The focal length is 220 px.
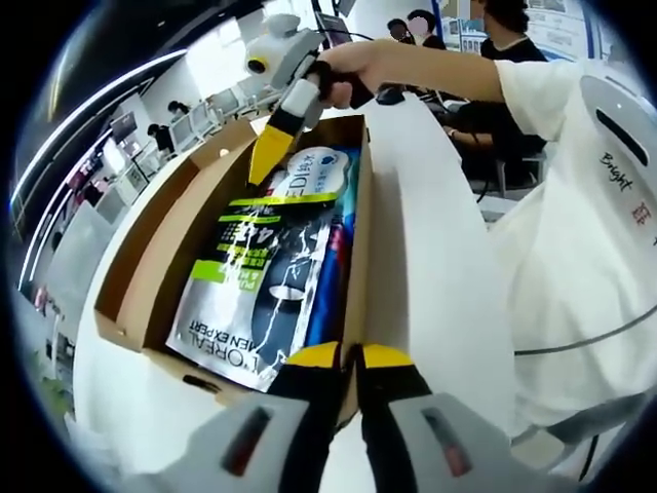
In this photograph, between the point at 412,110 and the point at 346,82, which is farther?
the point at 412,110

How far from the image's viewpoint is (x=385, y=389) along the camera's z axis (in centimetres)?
6.6

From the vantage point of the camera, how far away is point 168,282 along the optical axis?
13.4 cm

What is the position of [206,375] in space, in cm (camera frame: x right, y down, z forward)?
(-9.3, 8.5, 10.5)

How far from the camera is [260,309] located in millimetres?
132

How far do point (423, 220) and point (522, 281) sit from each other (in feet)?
0.444

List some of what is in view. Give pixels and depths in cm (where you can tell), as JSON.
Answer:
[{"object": "blue-and-white pack", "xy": [319, 171], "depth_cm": 21.0}, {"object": "brown cardboard shoe box", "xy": [358, 236]}, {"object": "white table", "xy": [430, 256], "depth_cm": 20.5}, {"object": "white shirt", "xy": [575, 236]}]

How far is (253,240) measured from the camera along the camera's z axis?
0.168 metres

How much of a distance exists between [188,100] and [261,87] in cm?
234.4

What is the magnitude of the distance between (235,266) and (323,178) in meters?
0.116

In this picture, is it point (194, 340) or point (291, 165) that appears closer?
point (194, 340)

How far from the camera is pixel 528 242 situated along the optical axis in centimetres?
18.6

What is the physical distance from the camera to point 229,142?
0.881 ft

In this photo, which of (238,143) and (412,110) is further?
(412,110)

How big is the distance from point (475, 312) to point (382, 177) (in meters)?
0.215

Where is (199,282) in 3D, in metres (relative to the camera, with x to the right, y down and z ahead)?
(-0.119, 0.027, 0.147)

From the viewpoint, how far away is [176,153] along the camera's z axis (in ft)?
6.334

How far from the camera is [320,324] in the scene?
0.128 meters
